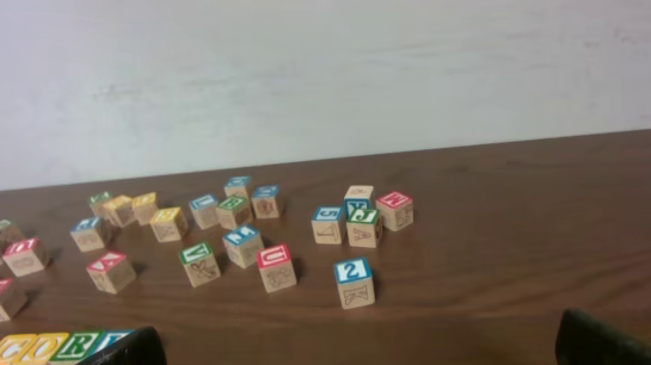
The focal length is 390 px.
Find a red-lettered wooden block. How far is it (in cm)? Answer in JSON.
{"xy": [25, 255], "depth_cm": 43.8}
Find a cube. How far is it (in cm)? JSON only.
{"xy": [243, 242], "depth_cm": 39.2}
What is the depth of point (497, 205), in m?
0.448
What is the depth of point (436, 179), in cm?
52.2
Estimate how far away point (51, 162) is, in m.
0.664
